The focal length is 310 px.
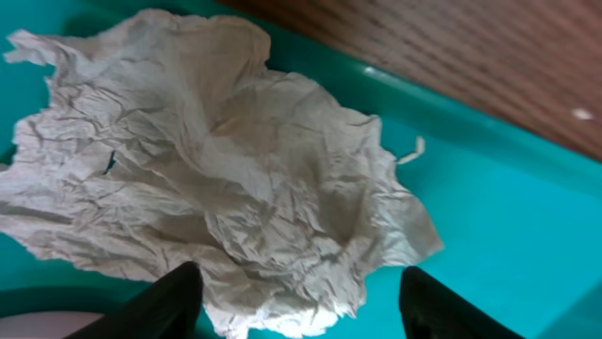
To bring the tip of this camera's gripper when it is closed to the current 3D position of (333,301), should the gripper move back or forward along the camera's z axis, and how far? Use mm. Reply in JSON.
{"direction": "forward", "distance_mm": 21}

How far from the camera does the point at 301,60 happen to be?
0.094 m

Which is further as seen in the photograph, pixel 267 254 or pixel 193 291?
pixel 267 254

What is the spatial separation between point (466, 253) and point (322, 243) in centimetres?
6.6

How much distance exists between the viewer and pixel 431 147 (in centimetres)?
10.6

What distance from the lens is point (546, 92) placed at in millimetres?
104

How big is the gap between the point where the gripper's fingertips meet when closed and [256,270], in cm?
2.5

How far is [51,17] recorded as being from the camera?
0.279ft

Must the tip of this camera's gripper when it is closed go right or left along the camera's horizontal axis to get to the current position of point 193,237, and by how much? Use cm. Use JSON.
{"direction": "left", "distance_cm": 3.9}

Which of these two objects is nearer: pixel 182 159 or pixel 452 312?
pixel 452 312

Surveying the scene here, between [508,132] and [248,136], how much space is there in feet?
0.293

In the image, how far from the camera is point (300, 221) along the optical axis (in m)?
0.105

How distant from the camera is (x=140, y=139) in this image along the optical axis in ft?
0.318

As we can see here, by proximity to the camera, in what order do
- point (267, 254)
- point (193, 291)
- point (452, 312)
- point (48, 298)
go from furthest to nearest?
1. point (48, 298)
2. point (267, 254)
3. point (193, 291)
4. point (452, 312)

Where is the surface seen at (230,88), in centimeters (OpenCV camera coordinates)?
(-2.1, -2.4, 9.1)

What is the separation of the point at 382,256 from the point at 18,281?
14.9cm

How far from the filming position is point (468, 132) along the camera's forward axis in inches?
4.09

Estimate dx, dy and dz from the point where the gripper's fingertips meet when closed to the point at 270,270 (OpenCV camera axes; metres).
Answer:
(-0.011, 0.003, 0.018)

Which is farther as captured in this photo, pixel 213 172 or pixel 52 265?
pixel 52 265

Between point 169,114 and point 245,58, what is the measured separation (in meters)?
0.029

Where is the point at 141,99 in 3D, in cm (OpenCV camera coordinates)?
(-4.9, -2.2, 9.2)

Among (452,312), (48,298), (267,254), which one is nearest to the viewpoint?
(452,312)

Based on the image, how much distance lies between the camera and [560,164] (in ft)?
0.359

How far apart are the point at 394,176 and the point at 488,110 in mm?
40

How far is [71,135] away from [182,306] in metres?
0.064

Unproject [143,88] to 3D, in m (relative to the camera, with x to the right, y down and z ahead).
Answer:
(-0.047, -0.024, 0.090)

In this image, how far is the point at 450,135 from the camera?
0.104 m
